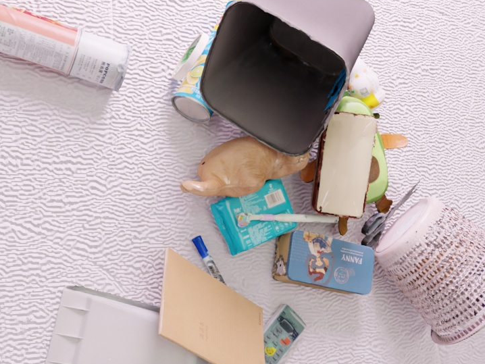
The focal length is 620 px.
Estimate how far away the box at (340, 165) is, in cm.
100.3
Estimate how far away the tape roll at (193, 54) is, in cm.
97.8
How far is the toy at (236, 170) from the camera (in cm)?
96.6
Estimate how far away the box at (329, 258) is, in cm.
105.6
